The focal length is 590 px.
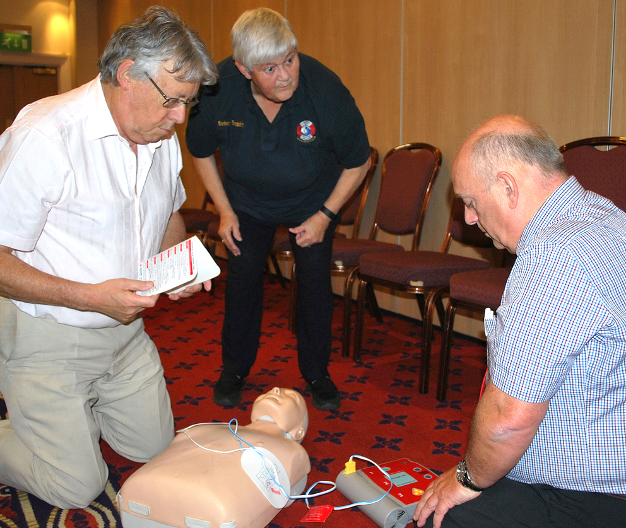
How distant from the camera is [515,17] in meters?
3.08

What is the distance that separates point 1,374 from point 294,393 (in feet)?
3.06

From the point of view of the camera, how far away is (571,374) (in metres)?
1.11

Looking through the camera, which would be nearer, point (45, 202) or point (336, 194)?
point (45, 202)

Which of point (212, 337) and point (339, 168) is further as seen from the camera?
point (212, 337)

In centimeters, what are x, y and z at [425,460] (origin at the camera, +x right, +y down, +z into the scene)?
(41, 71, 212)

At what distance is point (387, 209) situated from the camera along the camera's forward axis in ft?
12.0

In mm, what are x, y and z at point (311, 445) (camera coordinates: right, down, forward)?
(-6, 687, 2227)

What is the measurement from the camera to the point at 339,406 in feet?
8.48

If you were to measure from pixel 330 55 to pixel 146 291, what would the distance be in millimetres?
3350

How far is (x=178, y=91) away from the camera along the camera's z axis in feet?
5.40

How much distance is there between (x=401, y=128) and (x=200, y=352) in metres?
1.94

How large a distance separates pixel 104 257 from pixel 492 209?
1144 millimetres

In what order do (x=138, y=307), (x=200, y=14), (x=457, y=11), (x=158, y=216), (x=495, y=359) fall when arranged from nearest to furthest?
(x=495, y=359) < (x=138, y=307) < (x=158, y=216) < (x=457, y=11) < (x=200, y=14)

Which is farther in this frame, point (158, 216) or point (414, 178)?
point (414, 178)

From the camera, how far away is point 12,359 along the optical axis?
1.77 meters

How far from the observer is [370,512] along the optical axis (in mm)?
1688

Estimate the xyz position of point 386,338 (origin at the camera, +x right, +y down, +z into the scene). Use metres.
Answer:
(0.45, 0.45, 3.60)

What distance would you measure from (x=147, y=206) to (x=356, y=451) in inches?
45.7

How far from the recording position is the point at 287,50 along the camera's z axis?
6.91 ft

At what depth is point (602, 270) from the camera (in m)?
1.01

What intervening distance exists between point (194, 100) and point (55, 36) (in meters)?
8.90

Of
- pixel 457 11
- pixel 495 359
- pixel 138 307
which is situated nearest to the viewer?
pixel 495 359
